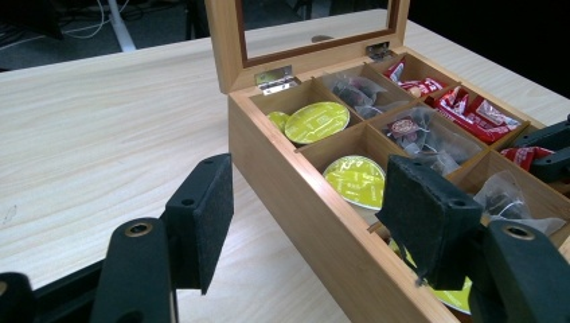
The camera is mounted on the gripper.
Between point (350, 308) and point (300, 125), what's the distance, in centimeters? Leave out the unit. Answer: 13.7
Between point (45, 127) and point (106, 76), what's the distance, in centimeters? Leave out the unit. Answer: 10.1
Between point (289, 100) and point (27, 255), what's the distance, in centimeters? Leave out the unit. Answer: 22.7
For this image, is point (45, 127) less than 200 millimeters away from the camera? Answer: no
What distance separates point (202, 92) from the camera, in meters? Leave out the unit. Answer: 0.353
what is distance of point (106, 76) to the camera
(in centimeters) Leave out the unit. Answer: 35.4
